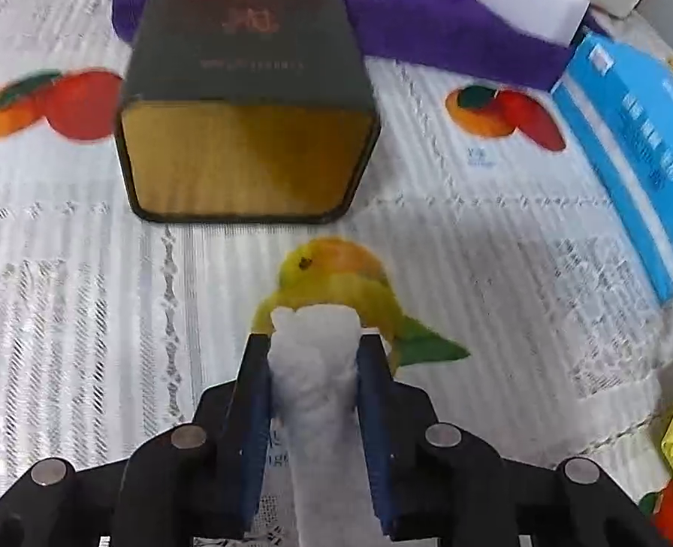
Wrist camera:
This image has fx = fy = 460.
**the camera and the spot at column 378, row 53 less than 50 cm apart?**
Yes

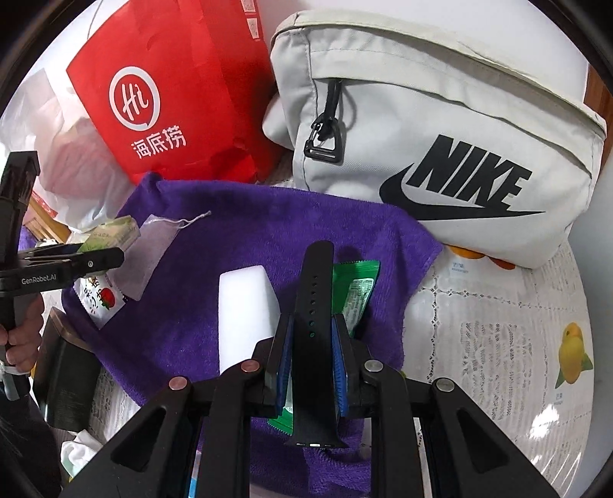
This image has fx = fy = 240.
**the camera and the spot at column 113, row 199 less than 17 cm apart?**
No

